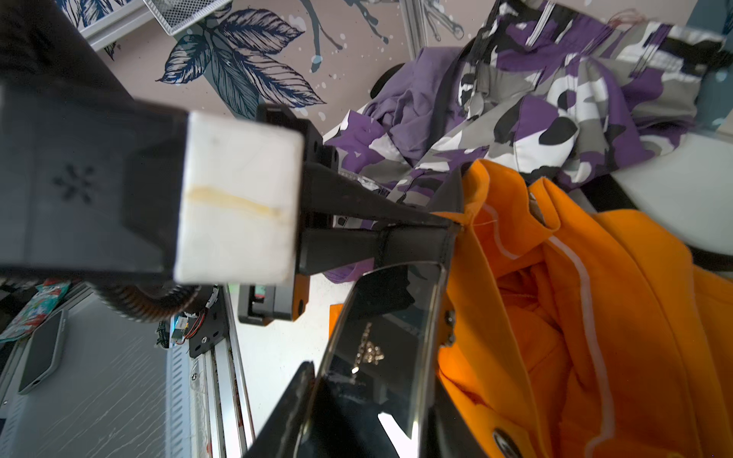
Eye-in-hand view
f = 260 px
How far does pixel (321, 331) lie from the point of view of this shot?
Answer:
386mm
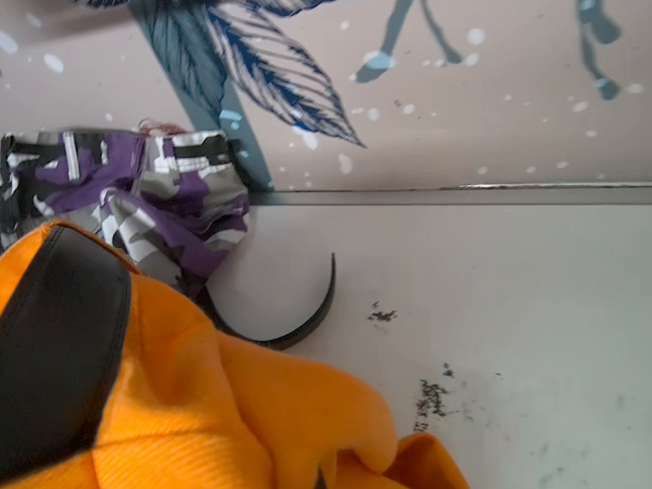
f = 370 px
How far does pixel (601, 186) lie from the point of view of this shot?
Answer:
442mm
